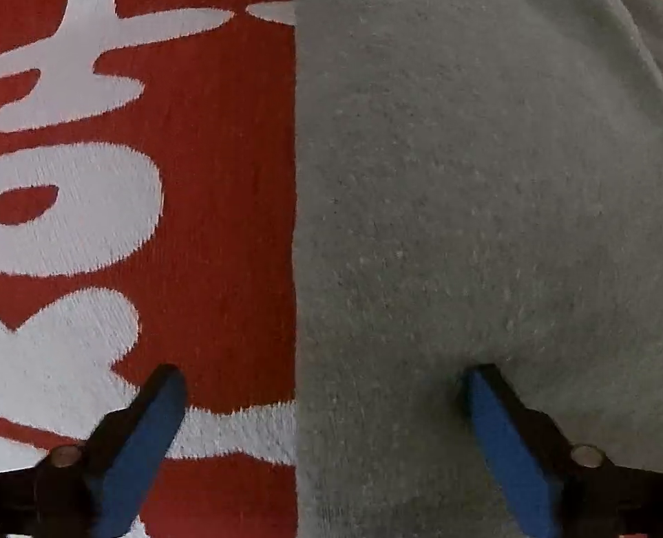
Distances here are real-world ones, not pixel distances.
The distance from the point at column 393, row 348 to the point at column 430, row 307 is 15mm.
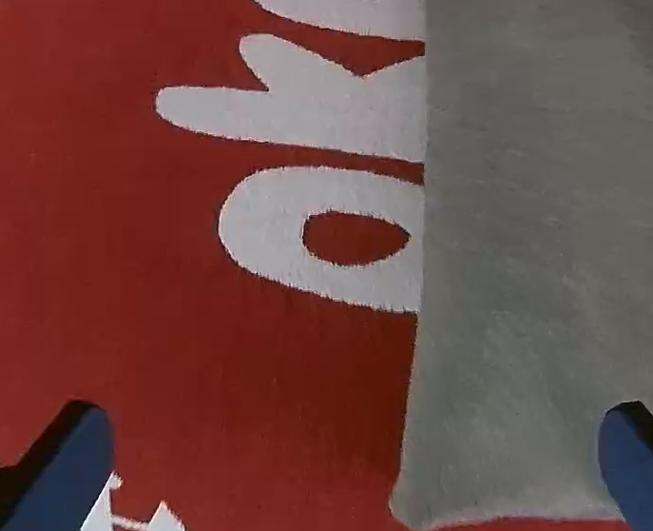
The distance from the grey towel-like cloth at column 625, row 206 to the red blanket at column 122, row 63 is 253mm.
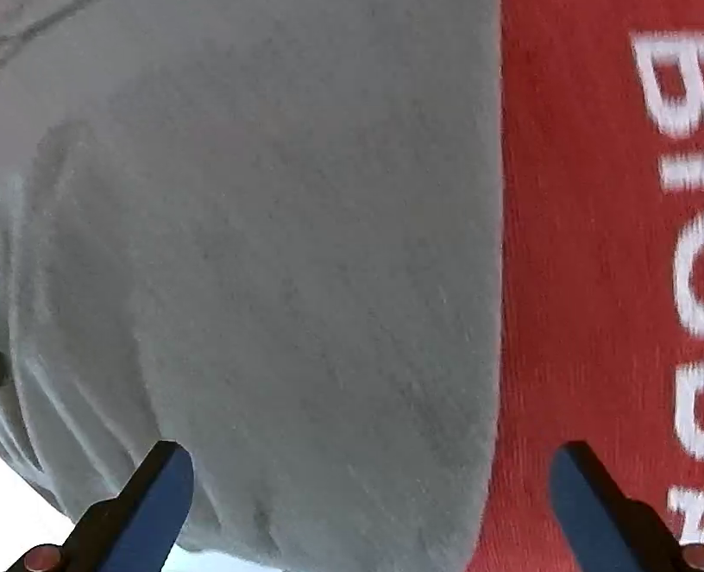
The distance from the point at column 283, row 41 to the point at column 59, row 205 is 134mm.
